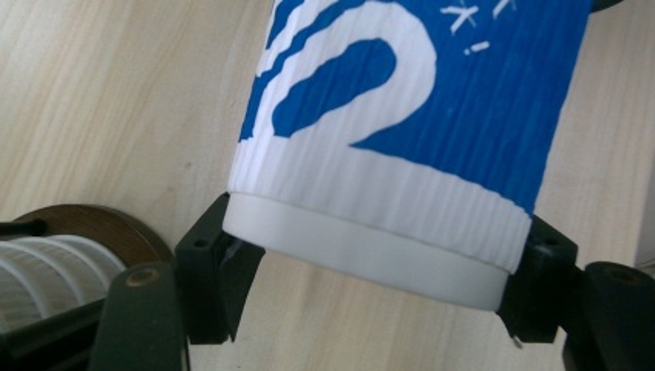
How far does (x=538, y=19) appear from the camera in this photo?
54 mm

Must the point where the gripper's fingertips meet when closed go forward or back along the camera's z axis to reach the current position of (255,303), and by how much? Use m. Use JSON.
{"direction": "forward", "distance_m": 0.054}

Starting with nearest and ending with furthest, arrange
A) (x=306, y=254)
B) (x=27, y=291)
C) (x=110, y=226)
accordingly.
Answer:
(x=306, y=254) < (x=27, y=291) < (x=110, y=226)

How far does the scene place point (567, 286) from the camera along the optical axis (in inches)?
2.58

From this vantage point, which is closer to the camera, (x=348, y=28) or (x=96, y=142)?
(x=348, y=28)

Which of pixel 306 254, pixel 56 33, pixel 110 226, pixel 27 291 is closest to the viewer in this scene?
pixel 306 254

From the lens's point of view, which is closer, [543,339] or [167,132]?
[543,339]

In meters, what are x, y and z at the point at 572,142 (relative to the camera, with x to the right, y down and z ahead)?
(0.127, -0.022, 0.173)

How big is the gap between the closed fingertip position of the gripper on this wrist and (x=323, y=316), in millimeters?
79

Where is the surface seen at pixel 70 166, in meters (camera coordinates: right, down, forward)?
(-0.135, -0.010, 0.174)

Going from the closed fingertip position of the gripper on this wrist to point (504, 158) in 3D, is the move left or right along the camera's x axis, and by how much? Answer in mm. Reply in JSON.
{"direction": "right", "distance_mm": 19}

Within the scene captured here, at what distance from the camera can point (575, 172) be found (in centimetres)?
17.2

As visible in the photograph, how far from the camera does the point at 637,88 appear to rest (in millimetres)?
176

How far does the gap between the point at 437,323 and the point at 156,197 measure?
0.16 m

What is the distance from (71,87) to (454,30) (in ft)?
0.67

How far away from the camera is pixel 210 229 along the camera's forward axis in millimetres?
76

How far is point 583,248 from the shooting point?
0.17 metres

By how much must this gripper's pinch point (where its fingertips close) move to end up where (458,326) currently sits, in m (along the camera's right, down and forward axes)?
(0.055, 0.063, 0.053)

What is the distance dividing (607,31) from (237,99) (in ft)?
0.66

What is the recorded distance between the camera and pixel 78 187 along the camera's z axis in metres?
0.17

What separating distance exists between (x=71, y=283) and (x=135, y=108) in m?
0.09

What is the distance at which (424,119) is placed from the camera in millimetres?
53

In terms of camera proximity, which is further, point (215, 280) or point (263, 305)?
point (263, 305)

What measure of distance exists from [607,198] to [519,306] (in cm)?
14.6

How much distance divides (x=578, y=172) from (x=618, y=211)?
0.091 ft

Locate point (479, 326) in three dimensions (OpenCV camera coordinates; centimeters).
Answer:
(7.6, 7.0, 16.6)

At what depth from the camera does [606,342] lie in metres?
0.05
